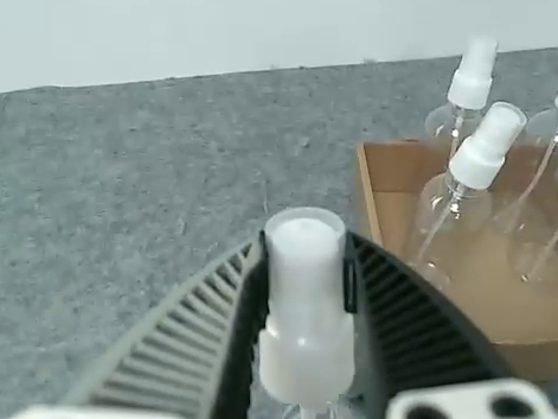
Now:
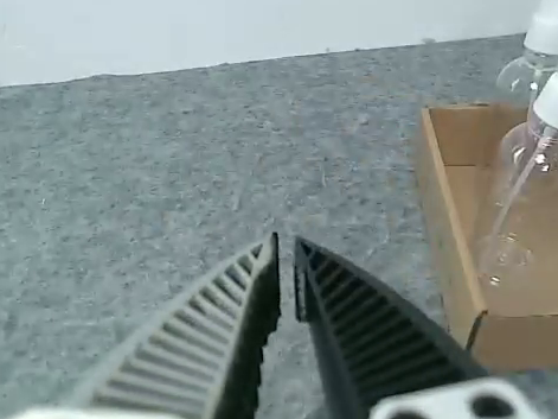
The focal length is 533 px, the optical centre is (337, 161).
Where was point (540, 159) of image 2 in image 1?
[454, 208]
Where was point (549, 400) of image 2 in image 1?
hidden
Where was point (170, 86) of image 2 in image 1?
[115, 100]
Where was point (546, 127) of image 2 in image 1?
[459, 184]
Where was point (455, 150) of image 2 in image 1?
[387, 178]
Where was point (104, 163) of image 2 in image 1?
[50, 183]
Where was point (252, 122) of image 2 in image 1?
[198, 142]
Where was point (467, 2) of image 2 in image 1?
[405, 27]
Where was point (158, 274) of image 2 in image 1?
[105, 300]
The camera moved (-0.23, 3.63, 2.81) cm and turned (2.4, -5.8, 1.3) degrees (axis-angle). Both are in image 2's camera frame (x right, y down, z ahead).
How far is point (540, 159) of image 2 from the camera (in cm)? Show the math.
In image 1: (454, 208)
Lens distortion: small
Without the rotation = (454, 208) rotated by (-2.4, 5.8, -1.3) degrees = (514, 229)
Shift in y = 229 - 159 = 70 px
Pixels from centre = 229 - 161 = 68 px
Depth = (focal length · move down - pixels from centre · move ahead) / shift = (533 · 3.63 - 68 · 2.81) / 70 = (1934.79 - 191.08) / 70 = 1743.71 / 70 = 24.9 cm
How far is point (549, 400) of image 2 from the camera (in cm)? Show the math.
In image 1: hidden, so can't triangulate
Depth ≈ 25.6 cm
